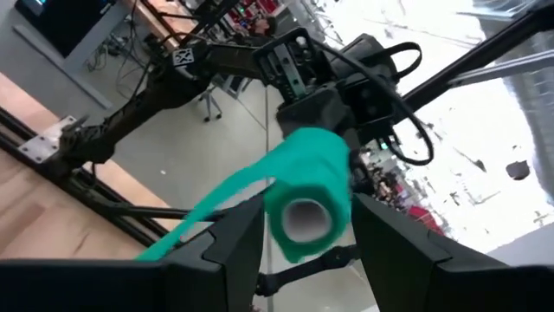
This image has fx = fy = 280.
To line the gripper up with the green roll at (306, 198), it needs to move 4 mm to the right.
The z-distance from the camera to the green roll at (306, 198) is 138 mm.
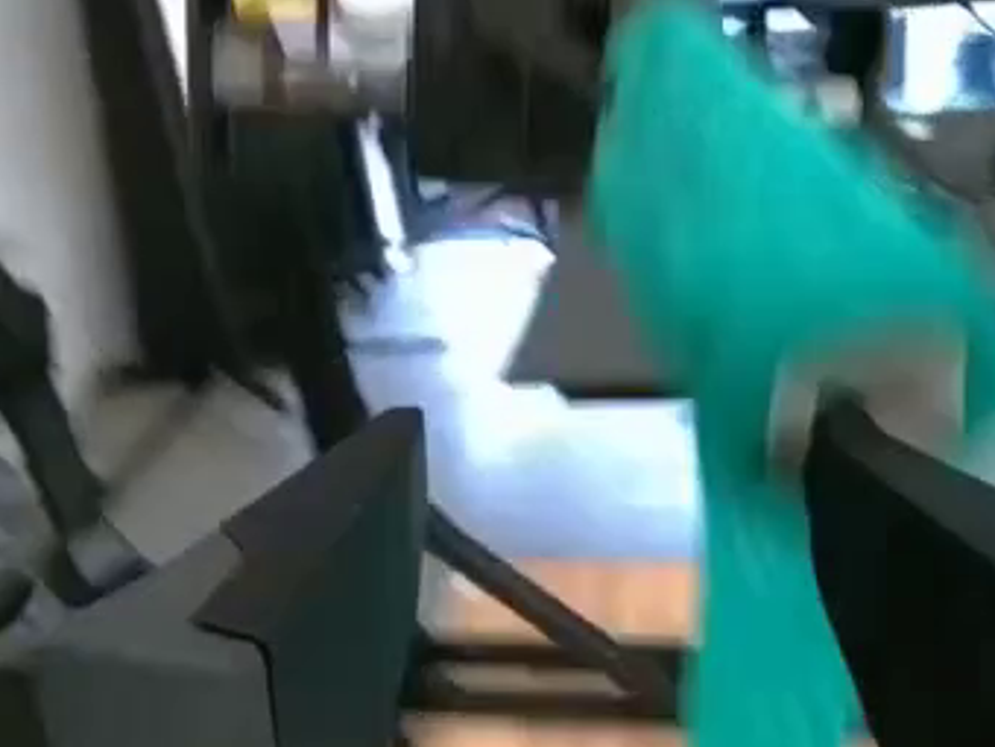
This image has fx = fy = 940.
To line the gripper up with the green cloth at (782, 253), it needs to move 19 mm to the right.
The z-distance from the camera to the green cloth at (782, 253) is 109 mm.
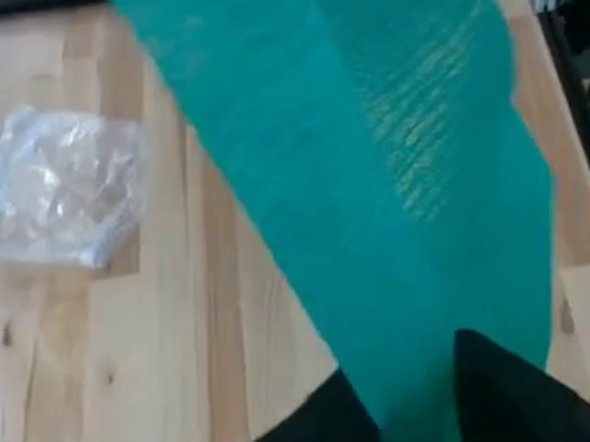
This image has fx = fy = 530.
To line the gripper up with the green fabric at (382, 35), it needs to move 7 mm to the left.
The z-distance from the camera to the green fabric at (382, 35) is 105 mm.
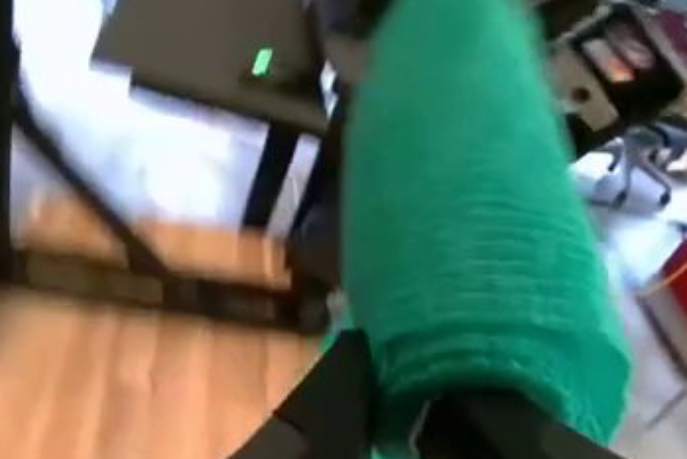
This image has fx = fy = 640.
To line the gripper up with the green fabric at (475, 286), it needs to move 10 mm to the right.
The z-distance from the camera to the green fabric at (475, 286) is 92 mm.
